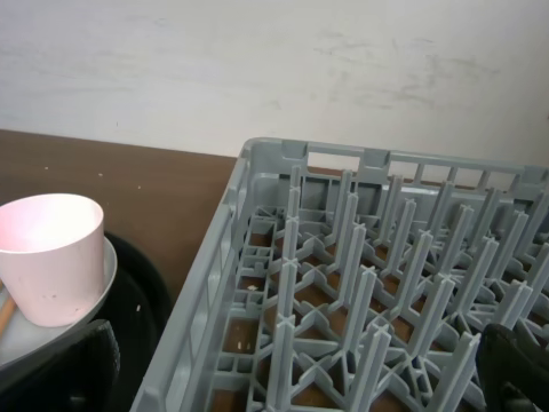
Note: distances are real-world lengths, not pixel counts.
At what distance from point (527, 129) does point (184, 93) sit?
550 mm

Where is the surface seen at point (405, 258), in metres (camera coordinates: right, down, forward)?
(0.140, 0.055, 0.388)

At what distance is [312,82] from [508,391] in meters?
0.54

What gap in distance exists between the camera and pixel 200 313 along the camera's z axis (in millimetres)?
219

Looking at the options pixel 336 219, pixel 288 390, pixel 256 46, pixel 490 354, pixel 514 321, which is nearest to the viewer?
pixel 490 354

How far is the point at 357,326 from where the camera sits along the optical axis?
27.2cm

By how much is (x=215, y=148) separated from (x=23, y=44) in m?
0.33

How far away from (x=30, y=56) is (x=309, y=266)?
56.5cm

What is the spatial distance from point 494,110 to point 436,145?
99 mm

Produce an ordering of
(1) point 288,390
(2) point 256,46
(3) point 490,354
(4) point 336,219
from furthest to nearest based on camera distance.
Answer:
(2) point 256,46
(4) point 336,219
(1) point 288,390
(3) point 490,354

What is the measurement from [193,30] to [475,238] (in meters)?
0.48

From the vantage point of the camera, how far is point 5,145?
23.94 inches

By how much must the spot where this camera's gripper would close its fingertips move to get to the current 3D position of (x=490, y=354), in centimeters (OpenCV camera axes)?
(4.8, 0.1, -0.8)

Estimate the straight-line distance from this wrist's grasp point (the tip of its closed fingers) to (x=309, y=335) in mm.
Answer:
213

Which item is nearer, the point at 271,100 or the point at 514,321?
the point at 514,321

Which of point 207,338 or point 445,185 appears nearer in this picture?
point 207,338

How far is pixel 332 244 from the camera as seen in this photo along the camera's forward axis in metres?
0.41

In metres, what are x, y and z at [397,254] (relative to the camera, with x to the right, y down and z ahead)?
(0.127, 0.050, 0.378)

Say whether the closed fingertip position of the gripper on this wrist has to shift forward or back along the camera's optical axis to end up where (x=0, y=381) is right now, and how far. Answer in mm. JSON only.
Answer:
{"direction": "back", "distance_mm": 30}

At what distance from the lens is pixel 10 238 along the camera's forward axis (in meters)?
0.29

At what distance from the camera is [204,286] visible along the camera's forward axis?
223 mm

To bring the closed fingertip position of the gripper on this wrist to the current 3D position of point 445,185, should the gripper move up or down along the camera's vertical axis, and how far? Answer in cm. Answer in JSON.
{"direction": "up", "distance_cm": 5.8}

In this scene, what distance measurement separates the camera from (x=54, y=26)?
57.2 cm

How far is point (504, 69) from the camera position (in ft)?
1.73

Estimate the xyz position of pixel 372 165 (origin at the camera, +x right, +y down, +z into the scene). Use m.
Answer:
(0.117, -0.048, 0.437)

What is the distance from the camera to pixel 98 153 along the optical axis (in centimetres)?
60.8

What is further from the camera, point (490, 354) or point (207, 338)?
point (207, 338)
